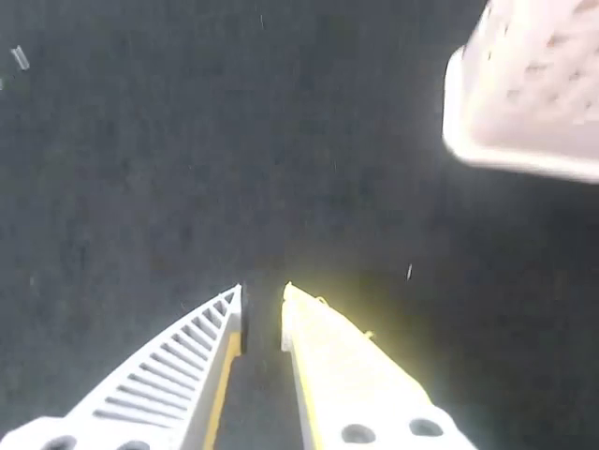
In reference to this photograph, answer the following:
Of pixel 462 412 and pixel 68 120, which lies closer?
pixel 462 412

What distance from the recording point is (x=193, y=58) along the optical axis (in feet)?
0.764

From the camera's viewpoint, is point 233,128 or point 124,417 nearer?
point 124,417

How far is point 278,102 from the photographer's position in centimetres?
22.1

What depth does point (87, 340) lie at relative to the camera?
18.5 cm

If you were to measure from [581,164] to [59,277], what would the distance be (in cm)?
25.2

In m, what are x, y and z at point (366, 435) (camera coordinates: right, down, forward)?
(0.013, 0.036, 0.072)

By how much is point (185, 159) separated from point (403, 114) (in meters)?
0.113

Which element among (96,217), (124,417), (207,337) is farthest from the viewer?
(96,217)

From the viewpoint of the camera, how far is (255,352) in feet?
0.604

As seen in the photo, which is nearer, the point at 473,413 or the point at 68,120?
the point at 473,413

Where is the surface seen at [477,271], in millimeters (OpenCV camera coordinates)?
(86, 24, 194)

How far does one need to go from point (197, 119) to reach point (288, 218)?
0.071 m

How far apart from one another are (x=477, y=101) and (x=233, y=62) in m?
0.126

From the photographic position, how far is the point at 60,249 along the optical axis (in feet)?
0.649

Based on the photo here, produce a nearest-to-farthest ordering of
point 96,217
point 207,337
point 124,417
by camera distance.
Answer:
point 124,417 < point 207,337 < point 96,217

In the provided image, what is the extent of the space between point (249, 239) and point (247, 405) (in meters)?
0.071

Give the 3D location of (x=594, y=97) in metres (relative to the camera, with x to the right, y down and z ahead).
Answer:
(0.126, -0.050, 0.175)

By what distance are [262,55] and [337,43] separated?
4.1cm

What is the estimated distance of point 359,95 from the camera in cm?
22.2

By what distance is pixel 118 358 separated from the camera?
183 mm

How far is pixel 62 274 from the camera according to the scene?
0.194 meters

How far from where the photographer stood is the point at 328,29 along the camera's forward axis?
23.6cm
